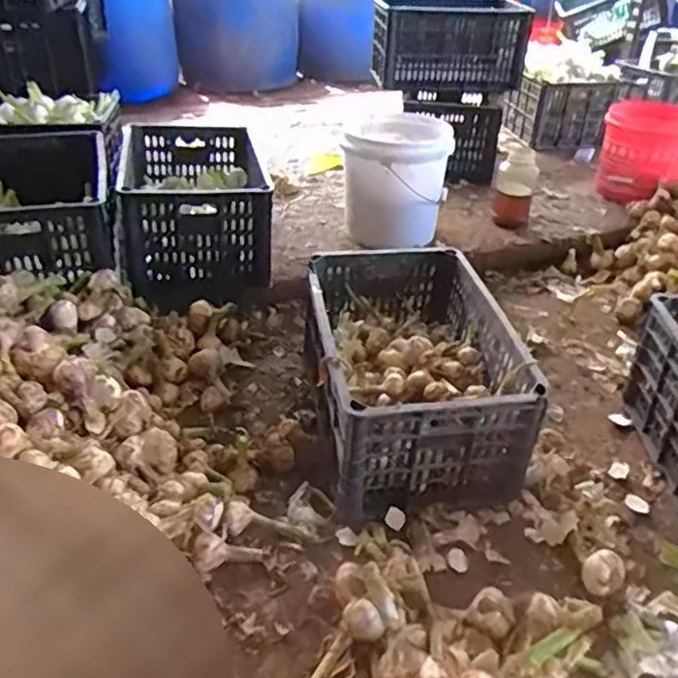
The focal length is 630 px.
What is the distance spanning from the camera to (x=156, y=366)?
107.6cm

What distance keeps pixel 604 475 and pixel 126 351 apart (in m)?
0.81

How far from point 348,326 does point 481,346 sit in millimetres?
257

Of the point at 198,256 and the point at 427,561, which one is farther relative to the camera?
the point at 198,256

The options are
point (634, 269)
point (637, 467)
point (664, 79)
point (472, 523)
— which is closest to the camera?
point (472, 523)

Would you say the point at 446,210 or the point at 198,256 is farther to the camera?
the point at 446,210

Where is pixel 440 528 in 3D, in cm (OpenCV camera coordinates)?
(14.9, 27.8, 93.1)

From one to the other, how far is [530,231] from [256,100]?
1261 millimetres

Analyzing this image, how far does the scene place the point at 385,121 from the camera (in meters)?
1.52

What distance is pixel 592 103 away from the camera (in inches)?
78.06

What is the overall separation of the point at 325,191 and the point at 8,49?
0.81m

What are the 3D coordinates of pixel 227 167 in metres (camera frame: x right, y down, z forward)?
(-0.262, -0.403, 1.474)

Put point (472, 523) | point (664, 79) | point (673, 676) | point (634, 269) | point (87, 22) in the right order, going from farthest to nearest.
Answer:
point (664, 79) > point (87, 22) > point (634, 269) > point (472, 523) > point (673, 676)

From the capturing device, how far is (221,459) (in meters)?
0.98

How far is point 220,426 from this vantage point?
1056 mm

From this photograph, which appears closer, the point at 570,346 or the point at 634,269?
the point at 570,346

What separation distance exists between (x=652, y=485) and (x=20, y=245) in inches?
42.96

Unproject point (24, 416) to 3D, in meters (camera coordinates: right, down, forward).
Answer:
(-0.407, 0.101, 0.819)

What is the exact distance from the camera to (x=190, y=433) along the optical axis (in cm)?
101.6

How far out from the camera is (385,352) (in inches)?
41.97

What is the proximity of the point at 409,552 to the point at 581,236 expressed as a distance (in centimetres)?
103.2

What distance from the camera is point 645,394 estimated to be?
109.3 centimetres

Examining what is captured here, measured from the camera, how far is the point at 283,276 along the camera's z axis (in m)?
1.39
